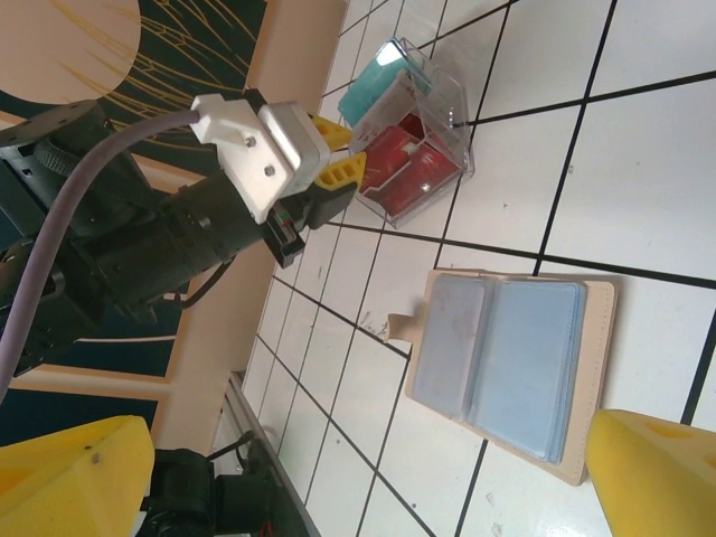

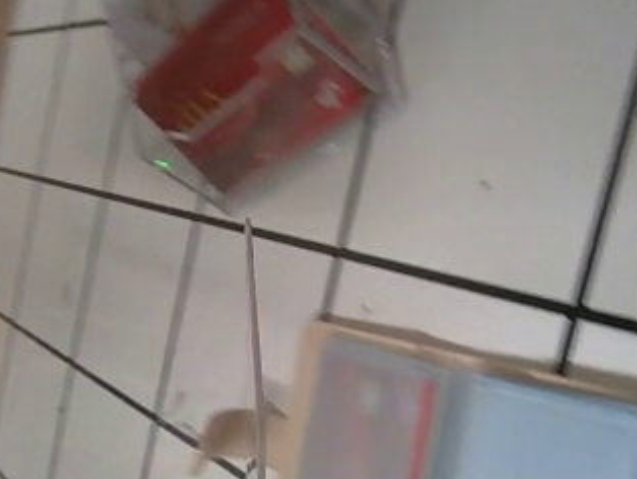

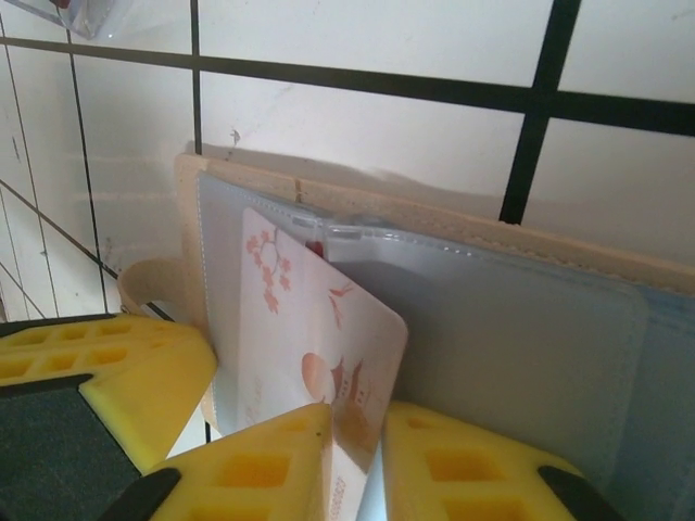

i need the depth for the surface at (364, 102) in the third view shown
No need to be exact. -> 9 centimeters
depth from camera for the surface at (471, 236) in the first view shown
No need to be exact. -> 33 centimeters
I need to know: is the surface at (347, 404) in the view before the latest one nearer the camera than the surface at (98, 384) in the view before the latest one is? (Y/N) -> Y
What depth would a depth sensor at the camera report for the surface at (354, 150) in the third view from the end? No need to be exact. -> 41 centimeters
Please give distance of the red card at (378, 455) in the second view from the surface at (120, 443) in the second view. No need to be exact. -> 19 centimeters
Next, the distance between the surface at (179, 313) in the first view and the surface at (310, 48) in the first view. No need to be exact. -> 51 centimeters
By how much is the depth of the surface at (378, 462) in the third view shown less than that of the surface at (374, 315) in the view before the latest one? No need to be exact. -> 20 centimeters
